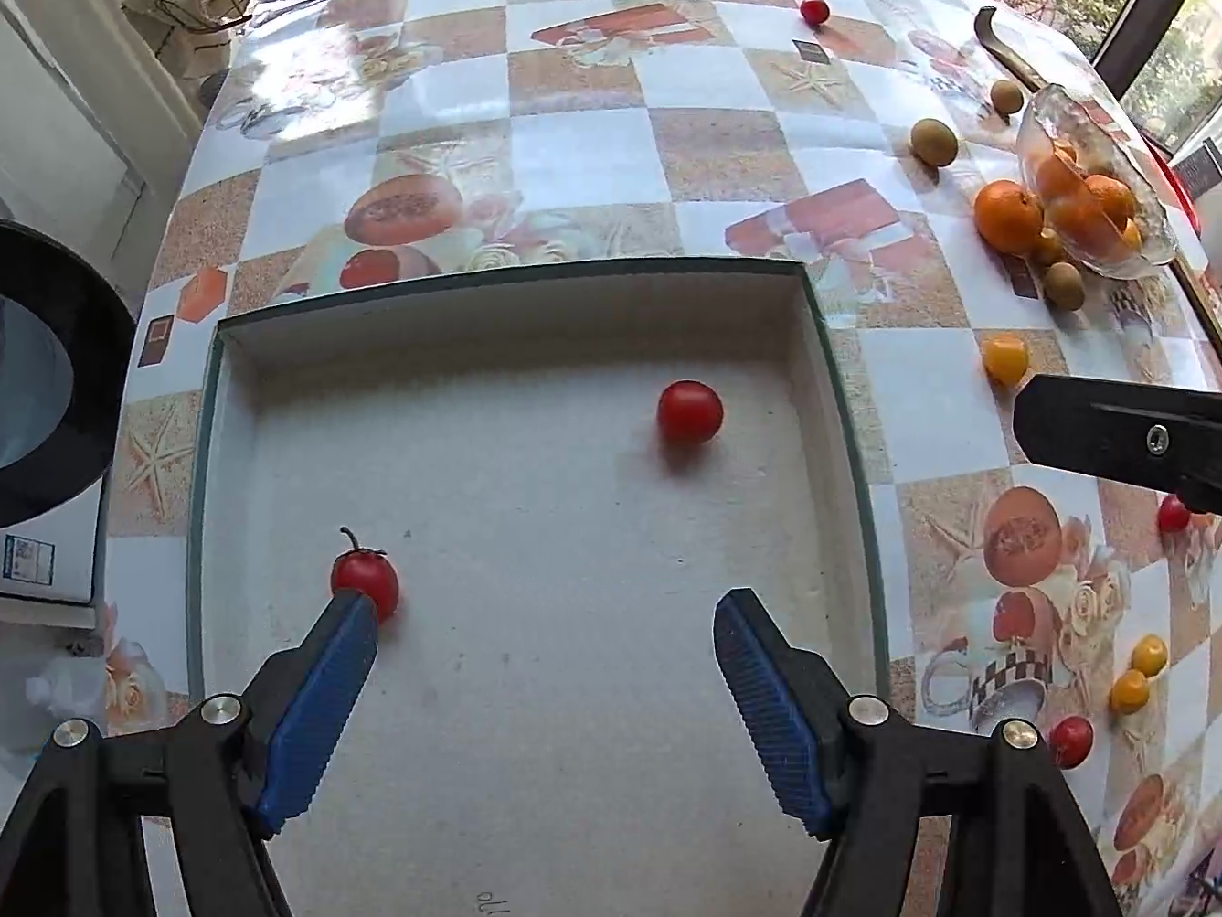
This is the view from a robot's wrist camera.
Input: Is the breadth of the round red tomato smaller than 51 millimetres? Format: JSON
Output: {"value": true}
Input: What is the true 3D distance from the round red tomato @ (x=688, y=410) to the stem @ (x=354, y=540) in millimeters? No need to be exact. Format: JSON
Output: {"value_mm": 119}
